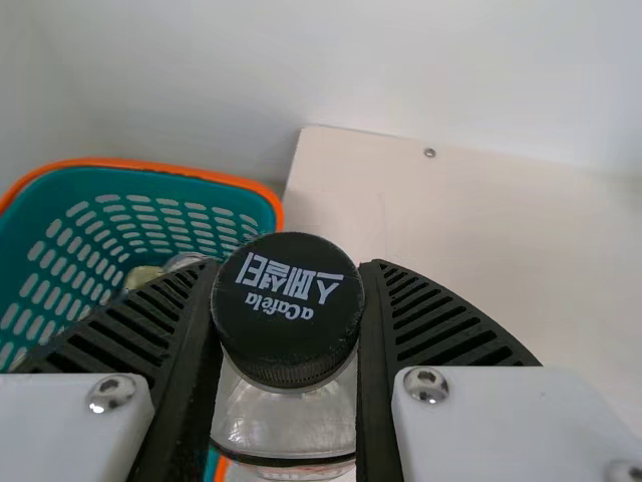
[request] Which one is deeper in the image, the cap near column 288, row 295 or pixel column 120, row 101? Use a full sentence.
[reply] Of pixel column 120, row 101 and the cap near column 288, row 295, the more remote from the camera is pixel column 120, row 101.
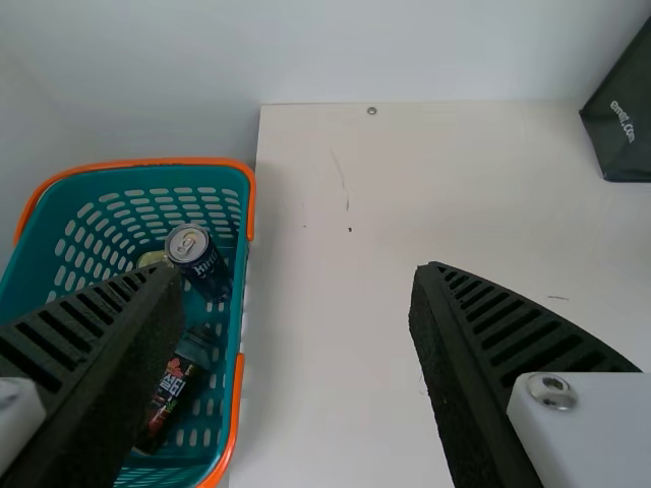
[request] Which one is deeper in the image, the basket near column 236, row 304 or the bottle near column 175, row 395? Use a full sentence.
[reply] Of the bottle near column 175, row 395 and the basket near column 236, row 304, the more remote from the camera is the bottle.
